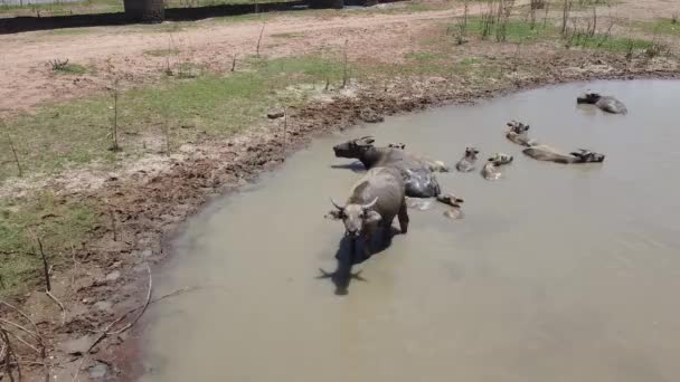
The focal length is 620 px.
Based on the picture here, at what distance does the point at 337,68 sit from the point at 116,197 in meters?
6.46

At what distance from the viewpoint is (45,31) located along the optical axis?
15.9 meters

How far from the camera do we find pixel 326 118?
409 inches

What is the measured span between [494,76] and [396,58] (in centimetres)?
221

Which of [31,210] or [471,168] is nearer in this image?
[31,210]

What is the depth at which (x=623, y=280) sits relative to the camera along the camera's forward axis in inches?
242

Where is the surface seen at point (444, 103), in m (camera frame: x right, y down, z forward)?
(1.95, -1.64, 11.59)

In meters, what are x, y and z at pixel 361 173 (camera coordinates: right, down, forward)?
(0.30, -0.24, 8.52)

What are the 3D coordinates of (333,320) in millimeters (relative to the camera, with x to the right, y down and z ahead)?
(-55, 1152, 5535)

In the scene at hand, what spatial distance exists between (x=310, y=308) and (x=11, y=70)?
8854mm

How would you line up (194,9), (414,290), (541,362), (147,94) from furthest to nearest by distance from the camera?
(194,9), (147,94), (414,290), (541,362)

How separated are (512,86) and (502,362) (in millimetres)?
8687

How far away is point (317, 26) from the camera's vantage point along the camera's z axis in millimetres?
16891

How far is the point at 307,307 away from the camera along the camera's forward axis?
5.68 m

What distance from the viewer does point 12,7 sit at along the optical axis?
19719 millimetres

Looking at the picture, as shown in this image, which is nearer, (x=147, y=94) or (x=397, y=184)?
(x=397, y=184)

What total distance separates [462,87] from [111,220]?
7.79 meters

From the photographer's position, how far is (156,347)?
5.14 metres

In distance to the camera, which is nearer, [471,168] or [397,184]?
[397,184]

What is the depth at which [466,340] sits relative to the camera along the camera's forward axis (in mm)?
5281

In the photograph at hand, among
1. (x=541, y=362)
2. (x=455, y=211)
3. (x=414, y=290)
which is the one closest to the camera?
(x=541, y=362)

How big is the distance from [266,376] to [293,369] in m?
0.22

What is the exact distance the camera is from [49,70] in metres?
11.5
